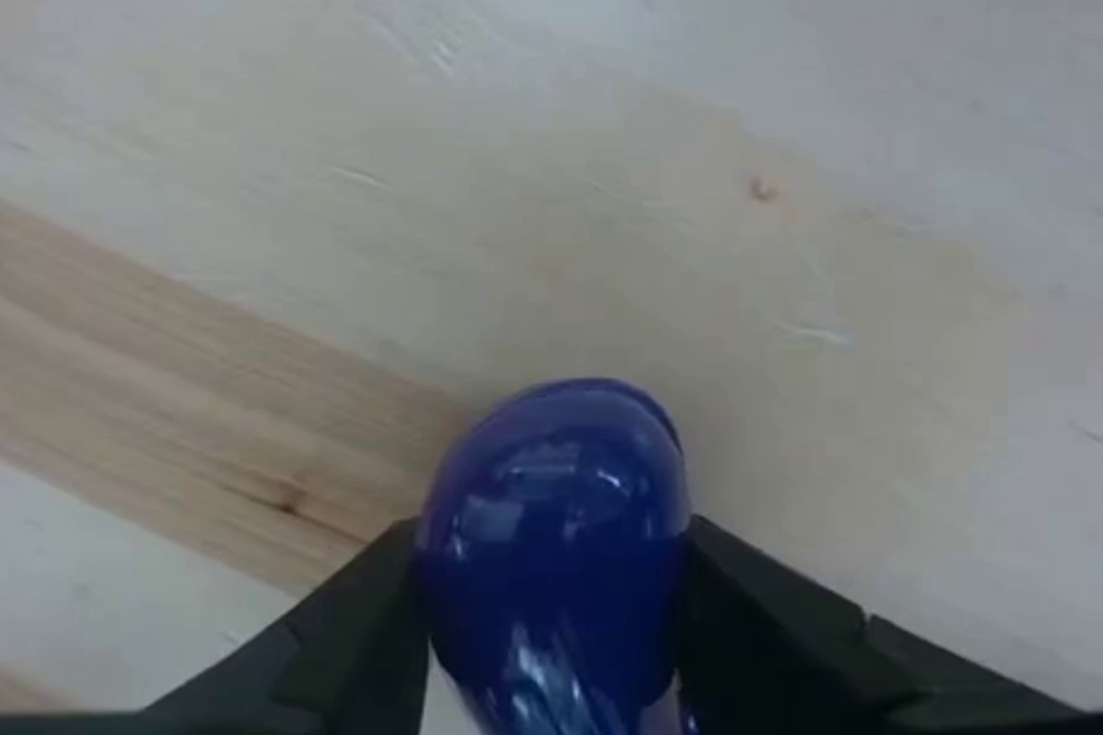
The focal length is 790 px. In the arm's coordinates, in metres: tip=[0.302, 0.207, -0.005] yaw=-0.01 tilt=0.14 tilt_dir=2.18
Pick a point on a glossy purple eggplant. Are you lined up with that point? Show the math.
Glossy purple eggplant: pixel (557, 502)
Where the gripper would land: (549, 545)
Error right in the picture ≈ 0.000 m
Error up in the picture ≈ 0.013 m
Picture right, in the arm's axes = (cos(yaw), sin(yaw)) = (cos(-0.01), sin(-0.01)) = (1.000, -0.010)
Picture up, in the arm's axes = (-sin(yaw), cos(yaw)) = (0.010, 1.000)
Move = error right × picture right + error up × picture up = 0.000 × (1.000, -0.010) + 0.013 × (0.010, 1.000) = (0.000, 0.013) m
New position = tip + move = (0.302, 0.207) + (0.000, 0.013) = (0.302, 0.220) m
Distance to move = √(0.000² + 0.013²) = 0.013 m
Lined up (within 0.02 m)? 0.013 < 0.02, so yes
